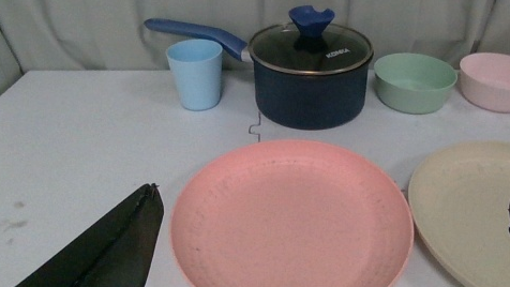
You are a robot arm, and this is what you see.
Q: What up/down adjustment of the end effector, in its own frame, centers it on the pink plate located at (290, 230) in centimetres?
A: 25.4 centimeters down
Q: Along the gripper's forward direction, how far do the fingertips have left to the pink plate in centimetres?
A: 22.2 centimeters
